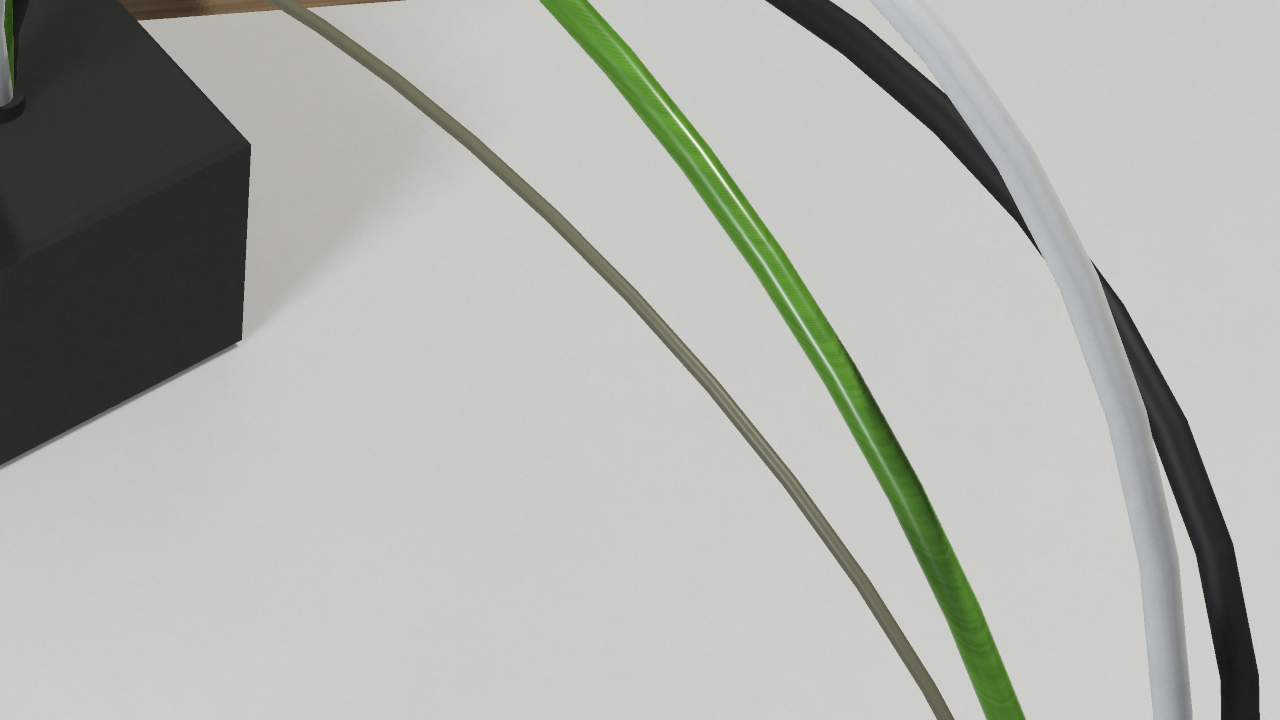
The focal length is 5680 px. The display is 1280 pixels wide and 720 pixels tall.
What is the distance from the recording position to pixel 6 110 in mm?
1384

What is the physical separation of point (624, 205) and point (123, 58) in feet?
0.511

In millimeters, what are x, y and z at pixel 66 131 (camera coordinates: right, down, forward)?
(-140, -56, 1387)

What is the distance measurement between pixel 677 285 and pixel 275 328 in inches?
4.17

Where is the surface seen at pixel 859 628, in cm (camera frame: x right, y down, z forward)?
(5.4, 6.7, 141.0)

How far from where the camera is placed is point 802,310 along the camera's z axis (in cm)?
115.4

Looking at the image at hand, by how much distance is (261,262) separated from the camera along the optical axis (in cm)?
146.9

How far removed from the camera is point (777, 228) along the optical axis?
58.73 inches

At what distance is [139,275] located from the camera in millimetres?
1400

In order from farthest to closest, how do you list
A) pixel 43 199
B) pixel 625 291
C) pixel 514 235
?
1. pixel 514 235
2. pixel 43 199
3. pixel 625 291

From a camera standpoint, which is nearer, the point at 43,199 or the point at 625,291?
the point at 625,291

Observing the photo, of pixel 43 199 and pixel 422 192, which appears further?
pixel 422 192

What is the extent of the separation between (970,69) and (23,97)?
402 mm

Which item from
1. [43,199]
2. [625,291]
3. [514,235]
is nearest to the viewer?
[625,291]

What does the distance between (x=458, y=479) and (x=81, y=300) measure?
0.108m

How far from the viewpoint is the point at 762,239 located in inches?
45.59

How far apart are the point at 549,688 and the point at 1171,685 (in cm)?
32.6

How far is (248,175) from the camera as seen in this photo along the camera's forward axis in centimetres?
140.1

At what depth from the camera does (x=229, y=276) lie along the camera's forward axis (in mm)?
1426

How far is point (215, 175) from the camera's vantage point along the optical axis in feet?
4.565

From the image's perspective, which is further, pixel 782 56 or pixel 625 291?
pixel 782 56

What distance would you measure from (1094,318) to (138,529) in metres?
0.415

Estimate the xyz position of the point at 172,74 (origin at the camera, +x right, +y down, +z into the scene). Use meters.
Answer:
(-0.115, -0.070, 1.402)
